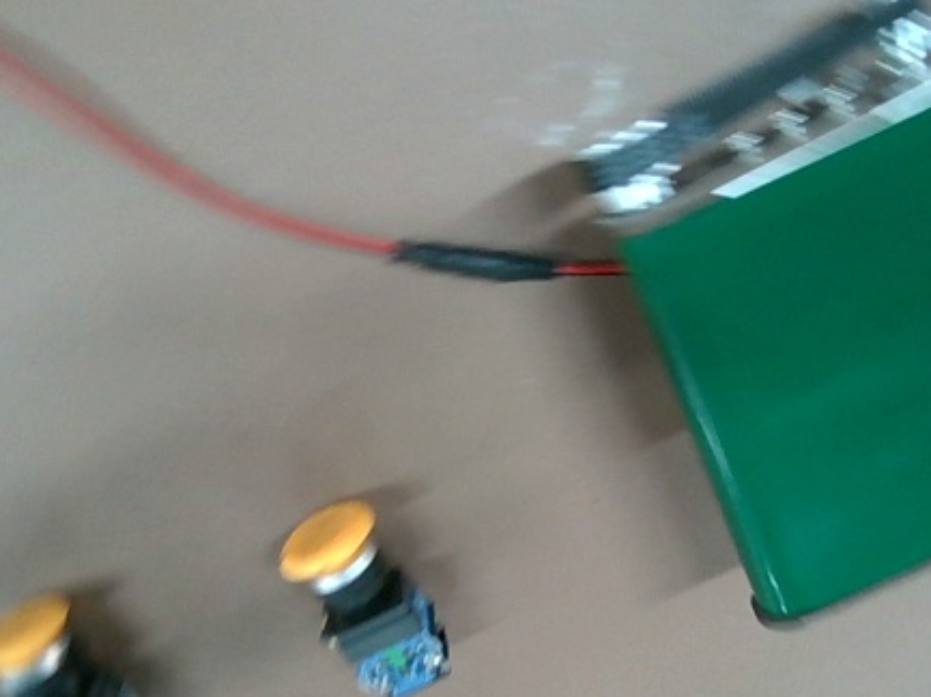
What's the yellow button at (332, 538)'s width?
Roughly 0.039 m
What's the depth of the yellow button at (332, 538) in this frame?
Roughly 0.313 m
